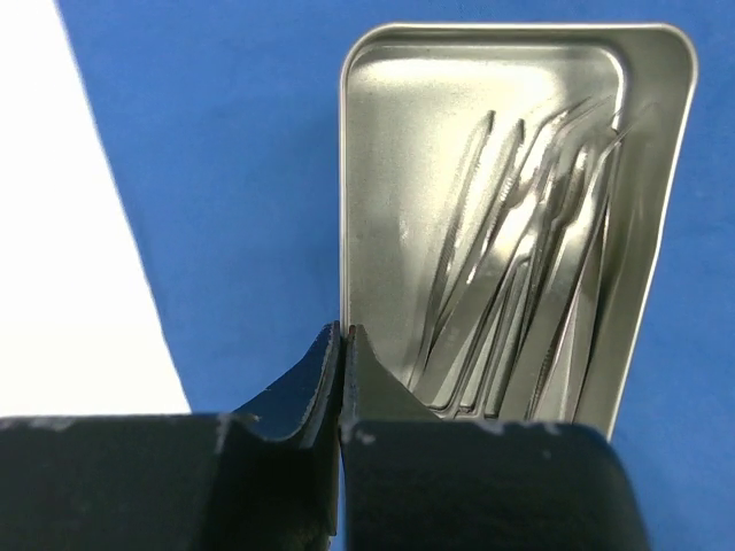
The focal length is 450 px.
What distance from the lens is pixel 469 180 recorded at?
0.141m

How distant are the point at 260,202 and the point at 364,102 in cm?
8.7

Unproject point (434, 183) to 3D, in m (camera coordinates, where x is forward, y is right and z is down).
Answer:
(0.141, 0.022, -0.030)

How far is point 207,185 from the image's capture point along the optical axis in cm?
20.8

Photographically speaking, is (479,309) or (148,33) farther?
(148,33)

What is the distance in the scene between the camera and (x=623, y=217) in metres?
0.146

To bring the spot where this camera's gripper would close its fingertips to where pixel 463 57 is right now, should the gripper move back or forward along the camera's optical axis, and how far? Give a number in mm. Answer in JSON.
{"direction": "back", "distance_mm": 18}

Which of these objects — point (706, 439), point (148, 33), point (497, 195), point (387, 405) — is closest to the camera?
point (387, 405)

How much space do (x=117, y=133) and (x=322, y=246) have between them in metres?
0.106

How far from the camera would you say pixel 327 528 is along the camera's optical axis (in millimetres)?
74

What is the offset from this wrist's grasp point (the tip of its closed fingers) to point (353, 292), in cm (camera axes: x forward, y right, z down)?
(0.7, 0.1, -1.3)

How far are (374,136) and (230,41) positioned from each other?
0.097m

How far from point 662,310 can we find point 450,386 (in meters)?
0.114

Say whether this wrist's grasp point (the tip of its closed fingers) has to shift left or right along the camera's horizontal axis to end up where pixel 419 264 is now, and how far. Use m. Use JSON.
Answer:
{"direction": "right", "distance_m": 0.023}

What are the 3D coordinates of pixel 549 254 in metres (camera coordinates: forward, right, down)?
(0.151, 0.062, -0.009)

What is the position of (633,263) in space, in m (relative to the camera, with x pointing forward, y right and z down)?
(0.154, 0.092, -0.006)

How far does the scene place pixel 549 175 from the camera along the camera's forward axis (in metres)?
0.140

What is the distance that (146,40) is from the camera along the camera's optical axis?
19.2 cm

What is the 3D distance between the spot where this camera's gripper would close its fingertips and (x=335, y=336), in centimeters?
2.1

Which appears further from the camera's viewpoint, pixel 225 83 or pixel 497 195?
pixel 225 83

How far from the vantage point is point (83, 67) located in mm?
197

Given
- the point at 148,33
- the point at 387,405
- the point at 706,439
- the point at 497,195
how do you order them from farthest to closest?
the point at 706,439 > the point at 148,33 > the point at 497,195 > the point at 387,405

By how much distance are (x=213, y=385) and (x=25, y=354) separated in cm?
10.5

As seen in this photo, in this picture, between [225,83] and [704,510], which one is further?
[704,510]

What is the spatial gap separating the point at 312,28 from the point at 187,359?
0.169 meters

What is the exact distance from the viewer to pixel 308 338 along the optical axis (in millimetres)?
225

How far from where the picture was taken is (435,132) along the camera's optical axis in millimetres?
138
